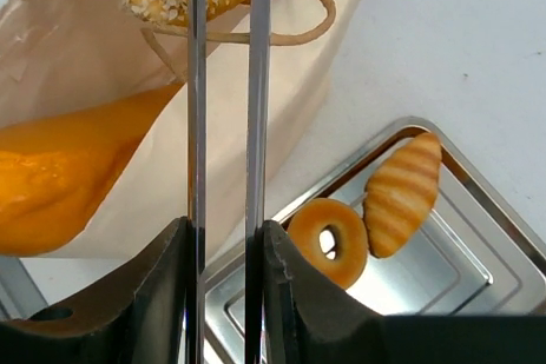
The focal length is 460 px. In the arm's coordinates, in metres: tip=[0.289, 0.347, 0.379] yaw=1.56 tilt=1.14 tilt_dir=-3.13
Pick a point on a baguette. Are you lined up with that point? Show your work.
Baguette: pixel (45, 177)
Where the gripper would land if lowered straight down: (256, 278)
Gap right in the picture ≈ -0.087 m
Gap up in the picture ≈ 0.030 m
Picture right, in the arm's axes = (cos(yaw), sin(yaw)) = (cos(1.56), sin(1.56)) = (0.011, 1.000)
Picture up, in the arm's axes = (-sin(yaw), cos(yaw)) = (-1.000, 0.011)
Move = gap right * picture right + gap up * picture up = -0.087 * (0.011, 1.000) + 0.030 * (-1.000, 0.011) = (-0.031, -0.087) m
Goal = tip + move = (0.289, 0.347) + (-0.031, -0.087) = (0.258, 0.260) m
Distance to move = sqrt((-0.031)^2 + (-0.087)^2) = 0.092 m
Lined up (within 0.02 m)? 0.092 >= 0.02, so no
